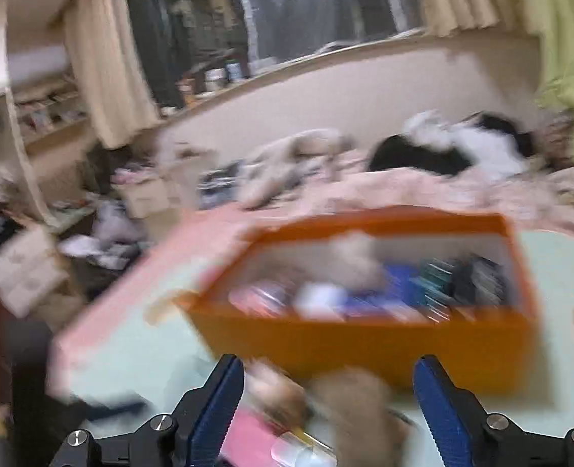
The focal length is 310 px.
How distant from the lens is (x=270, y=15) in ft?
4.405

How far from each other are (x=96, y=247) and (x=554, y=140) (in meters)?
2.203

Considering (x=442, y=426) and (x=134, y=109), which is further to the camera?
(x=134, y=109)

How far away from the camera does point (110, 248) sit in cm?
154.7

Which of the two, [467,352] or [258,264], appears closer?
[467,352]

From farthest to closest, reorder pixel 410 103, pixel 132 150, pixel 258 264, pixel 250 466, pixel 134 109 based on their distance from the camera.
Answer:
pixel 132 150 > pixel 134 109 > pixel 410 103 > pixel 258 264 > pixel 250 466

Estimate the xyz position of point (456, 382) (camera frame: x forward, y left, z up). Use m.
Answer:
(0.145, -0.097, -0.084)

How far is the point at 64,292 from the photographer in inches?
63.23

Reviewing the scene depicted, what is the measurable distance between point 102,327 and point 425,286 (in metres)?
0.905

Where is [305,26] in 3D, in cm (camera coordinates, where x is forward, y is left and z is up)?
(129.3, -5.2, 103.5)

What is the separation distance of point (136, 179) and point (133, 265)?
0.472 m

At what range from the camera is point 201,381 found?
241mm

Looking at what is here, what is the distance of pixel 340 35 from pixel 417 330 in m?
1.490

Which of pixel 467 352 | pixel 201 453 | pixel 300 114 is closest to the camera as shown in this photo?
pixel 201 453

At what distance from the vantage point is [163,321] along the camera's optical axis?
1.179 ft

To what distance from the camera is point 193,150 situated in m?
1.725

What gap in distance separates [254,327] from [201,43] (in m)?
2.050

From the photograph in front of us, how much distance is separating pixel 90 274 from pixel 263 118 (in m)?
1.270

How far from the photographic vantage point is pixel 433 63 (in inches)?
42.82

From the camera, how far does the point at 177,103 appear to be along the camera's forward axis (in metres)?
1.797

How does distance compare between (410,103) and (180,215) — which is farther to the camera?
(180,215)

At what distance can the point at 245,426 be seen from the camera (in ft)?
0.605

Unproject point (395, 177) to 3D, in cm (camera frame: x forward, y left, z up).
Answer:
(61.9, -22.2, 12.2)
